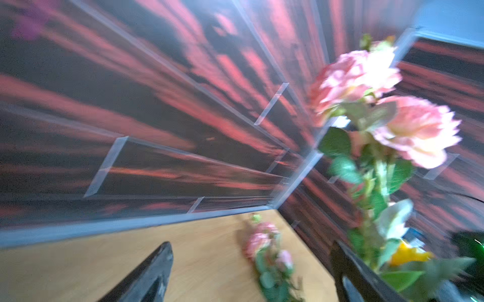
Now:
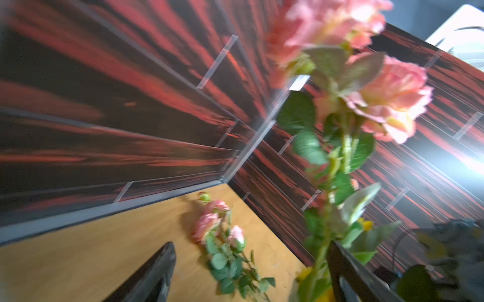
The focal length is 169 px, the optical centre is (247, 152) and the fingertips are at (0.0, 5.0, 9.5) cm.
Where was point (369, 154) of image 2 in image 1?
[406, 177]
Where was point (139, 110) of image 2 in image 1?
[215, 142]
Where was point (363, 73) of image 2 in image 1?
[383, 115]
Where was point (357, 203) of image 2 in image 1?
[392, 218]
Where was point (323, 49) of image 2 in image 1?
[347, 103]
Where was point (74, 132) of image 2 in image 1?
[176, 158]
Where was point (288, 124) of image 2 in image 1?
[328, 152]
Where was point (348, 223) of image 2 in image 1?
[385, 237]
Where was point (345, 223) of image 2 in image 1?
[382, 237]
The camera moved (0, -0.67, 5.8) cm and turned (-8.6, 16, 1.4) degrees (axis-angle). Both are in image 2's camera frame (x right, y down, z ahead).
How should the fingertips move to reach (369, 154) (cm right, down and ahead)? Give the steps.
Same point in image 1: (406, 177)
Lens distortion: small
Corrected for the turn = (406, 177) rotated by (8.6, -16, -1.4) degrees = (333, 146)
Shift in x = 333 - 369 = -36 px
Pixels from centre = 333 - 247 = 86 px
Depth = (focal length * move right - pixels from centre * move ahead) / shift = (169 * 0 - 86 * 5.8) / (-36) = (0 - 498.8) / (-36) = -498.8 / (-36) = 13.9 cm
Right of the camera = (x - centre x) * depth / focal length = (369 - 247) * 13.9 / 169 = 10.0 cm
Down from the camera = (y - centre y) * depth / focal length = (154 - 152) * 13.9 / 169 = 0.2 cm
Offset = (right, down, depth) - fingertips = (10.0, 0.2, 13.9) - (0.0, 5.0, 9.5) = (10.0, -4.8, 4.4) cm
Between the fingers? no
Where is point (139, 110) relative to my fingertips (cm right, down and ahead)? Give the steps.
Same point in image 1: (215, 142)
Lens distortion: small
Corrected for the turn = (215, 142) rotated by (8.6, -16, -1.4) degrees = (160, 115)
Shift in x = 160 - 139 = 21 px
Pixels from centre = 160 - 247 = -87 px
Depth = (focal length * move right - pixels from centre * move ahead) / shift = (169 * 0 - (-87) * 5.8) / 21 = (0 - (-504.6)) / 21 = 504.6 / 21 = 24.0 cm
Right of the camera ≈ -15.4 cm
Down from the camera ≈ -5.6 cm
Offset = (right, down, depth) - fingertips = (-15.4, -5.6, 24.0) - (0.0, 5.0, 9.5) = (-15.4, -10.6, 14.5) cm
Between the fingers? no
